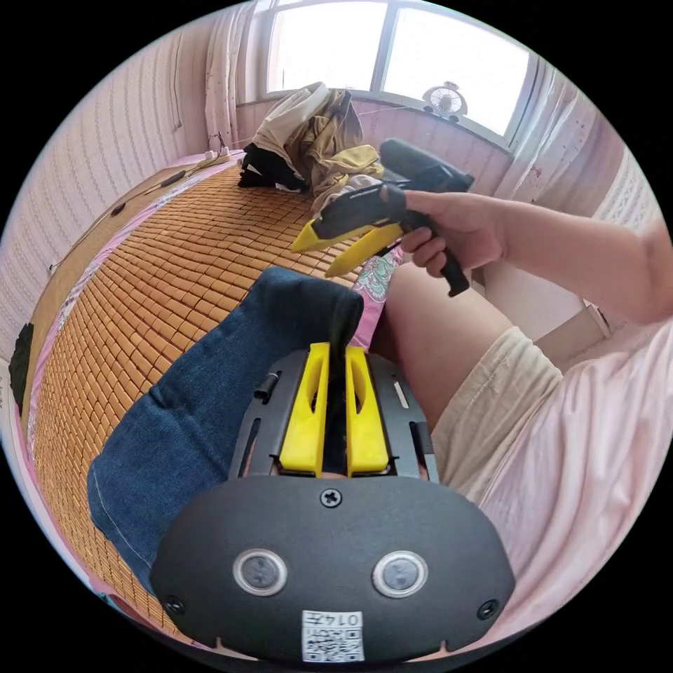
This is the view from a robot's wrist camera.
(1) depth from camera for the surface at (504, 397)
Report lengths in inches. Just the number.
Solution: 6.5
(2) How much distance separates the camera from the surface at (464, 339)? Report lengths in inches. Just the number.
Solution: 8.9
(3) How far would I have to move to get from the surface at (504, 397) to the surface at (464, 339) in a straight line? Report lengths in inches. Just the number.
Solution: 3.5
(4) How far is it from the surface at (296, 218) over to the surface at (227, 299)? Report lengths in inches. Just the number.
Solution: 11.5
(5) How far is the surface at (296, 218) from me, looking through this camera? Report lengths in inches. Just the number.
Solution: 17.8
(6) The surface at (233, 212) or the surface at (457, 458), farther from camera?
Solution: surface at (233, 212)
